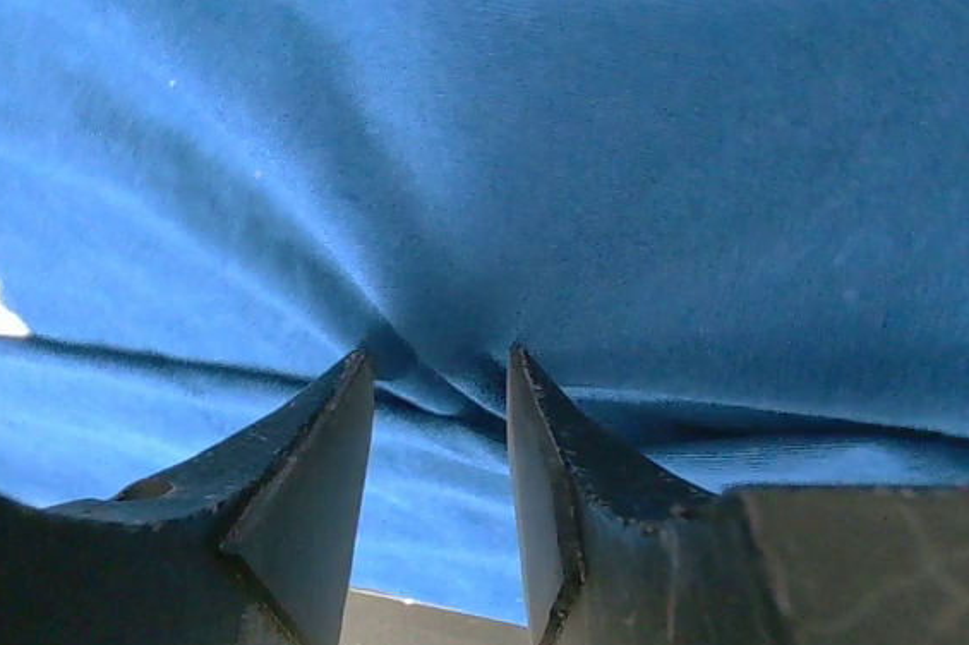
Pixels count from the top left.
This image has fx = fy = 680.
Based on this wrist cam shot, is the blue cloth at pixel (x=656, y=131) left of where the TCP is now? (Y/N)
N

